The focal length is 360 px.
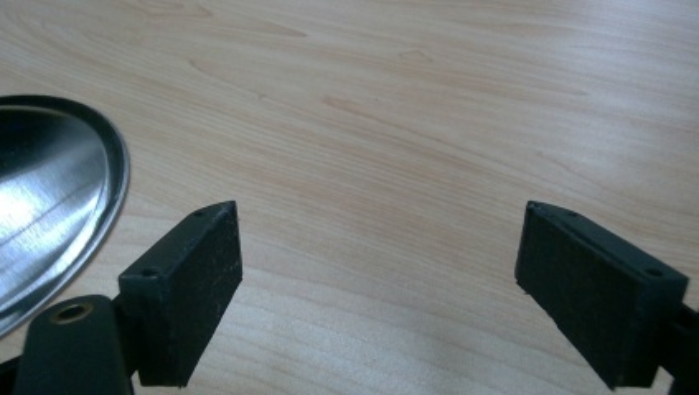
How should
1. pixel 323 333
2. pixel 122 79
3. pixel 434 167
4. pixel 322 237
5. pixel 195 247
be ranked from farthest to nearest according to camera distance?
pixel 122 79, pixel 434 167, pixel 322 237, pixel 323 333, pixel 195 247

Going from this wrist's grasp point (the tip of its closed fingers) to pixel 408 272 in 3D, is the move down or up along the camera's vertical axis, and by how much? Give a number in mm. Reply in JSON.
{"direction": "down", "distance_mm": 24}

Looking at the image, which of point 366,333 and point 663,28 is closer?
point 366,333

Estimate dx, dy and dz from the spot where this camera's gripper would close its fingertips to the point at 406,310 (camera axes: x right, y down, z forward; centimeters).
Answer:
(1.3, 3.7, 2.5)

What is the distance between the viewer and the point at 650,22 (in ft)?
0.819

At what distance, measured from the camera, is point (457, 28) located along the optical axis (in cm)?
24.3

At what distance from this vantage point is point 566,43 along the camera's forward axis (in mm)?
235

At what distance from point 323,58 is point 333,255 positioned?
0.437 ft

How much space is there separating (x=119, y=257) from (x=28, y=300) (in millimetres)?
32

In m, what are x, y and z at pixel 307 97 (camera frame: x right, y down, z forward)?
(-0.023, -0.056, 0.203)

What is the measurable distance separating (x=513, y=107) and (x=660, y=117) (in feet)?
0.264

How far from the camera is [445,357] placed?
0.128 m

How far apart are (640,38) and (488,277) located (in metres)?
0.218

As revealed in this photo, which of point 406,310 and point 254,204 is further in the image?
point 254,204

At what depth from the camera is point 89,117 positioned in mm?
186

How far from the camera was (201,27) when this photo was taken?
0.241 metres

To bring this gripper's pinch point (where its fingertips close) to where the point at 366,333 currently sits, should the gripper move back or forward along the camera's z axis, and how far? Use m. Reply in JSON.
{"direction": "forward", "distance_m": 0.021}

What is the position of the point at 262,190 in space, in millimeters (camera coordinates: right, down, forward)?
(-40, -3, 168)

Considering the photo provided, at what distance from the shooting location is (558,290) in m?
0.084

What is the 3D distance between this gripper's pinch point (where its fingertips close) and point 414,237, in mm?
48

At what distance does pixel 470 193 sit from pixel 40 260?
0.608ft

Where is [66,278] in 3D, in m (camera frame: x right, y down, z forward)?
(-0.112, 0.033, 0.141)

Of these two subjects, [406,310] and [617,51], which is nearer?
[406,310]

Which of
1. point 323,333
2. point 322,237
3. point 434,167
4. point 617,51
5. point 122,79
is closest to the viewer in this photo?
point 323,333

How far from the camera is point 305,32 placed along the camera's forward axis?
0.239 metres

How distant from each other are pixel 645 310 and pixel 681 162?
0.554 feet

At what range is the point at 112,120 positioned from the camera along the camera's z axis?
19.2 centimetres
